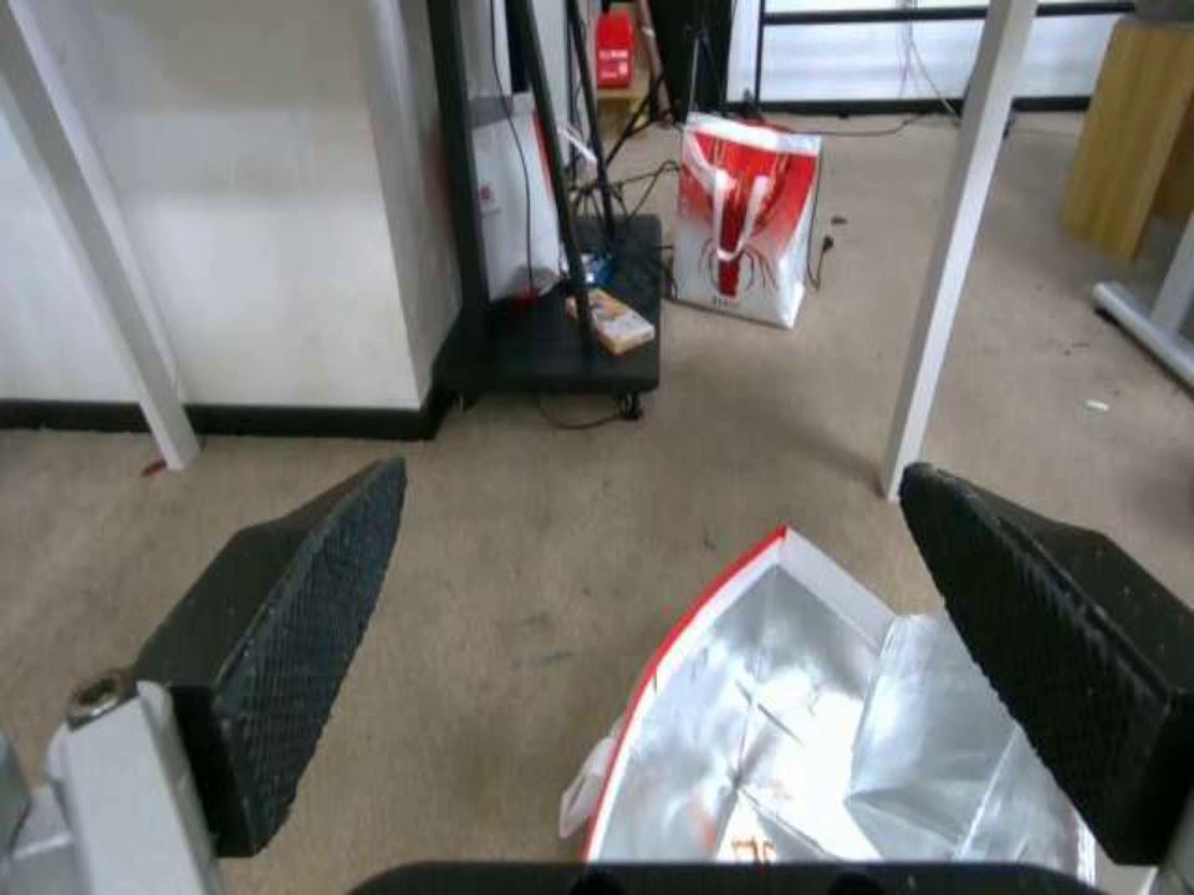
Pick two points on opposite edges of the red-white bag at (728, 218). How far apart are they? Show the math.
Physical span ≈ 27.3 cm
Endpoints: (678, 213), (809, 228)
Span in pixels = √((809 − 678)² + (228 − 213)²) = 132 px
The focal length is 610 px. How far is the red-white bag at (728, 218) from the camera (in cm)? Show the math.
Depth = focal length × physical span / span in pixels = 610 × 27.3 / 132 = 126.2 cm
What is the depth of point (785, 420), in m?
1.084
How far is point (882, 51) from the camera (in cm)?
253.0
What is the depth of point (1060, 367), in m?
1.187
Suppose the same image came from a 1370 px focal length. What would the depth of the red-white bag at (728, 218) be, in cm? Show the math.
Depth = focal length × physical span / span in pixels = 1370 × 27.3 / 132 = 283.3 cm
